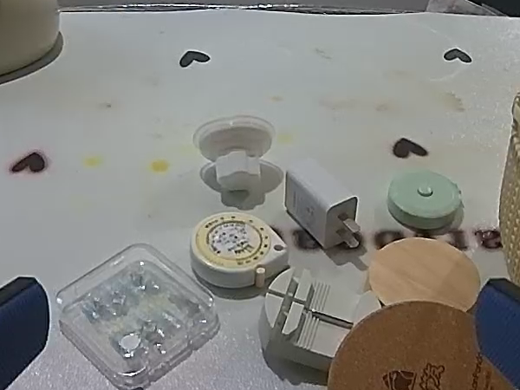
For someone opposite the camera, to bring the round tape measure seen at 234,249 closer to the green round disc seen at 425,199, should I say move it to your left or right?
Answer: left
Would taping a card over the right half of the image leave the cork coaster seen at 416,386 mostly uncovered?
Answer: no
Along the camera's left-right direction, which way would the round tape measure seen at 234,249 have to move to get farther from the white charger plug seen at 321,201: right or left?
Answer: left
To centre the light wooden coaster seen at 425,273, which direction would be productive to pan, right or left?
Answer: right
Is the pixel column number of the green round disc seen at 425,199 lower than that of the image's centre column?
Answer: no
